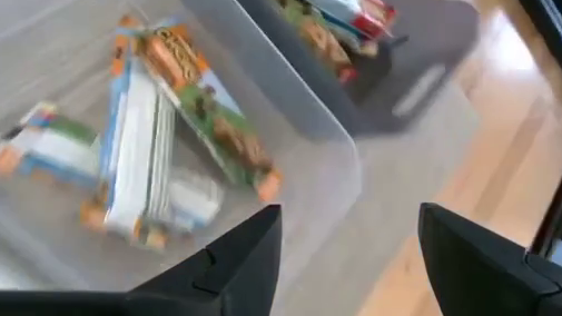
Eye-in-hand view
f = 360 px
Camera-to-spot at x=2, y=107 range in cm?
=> 20.4
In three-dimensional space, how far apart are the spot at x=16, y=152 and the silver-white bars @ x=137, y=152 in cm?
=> 5.8
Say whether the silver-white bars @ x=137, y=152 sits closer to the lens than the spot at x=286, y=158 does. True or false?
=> True.
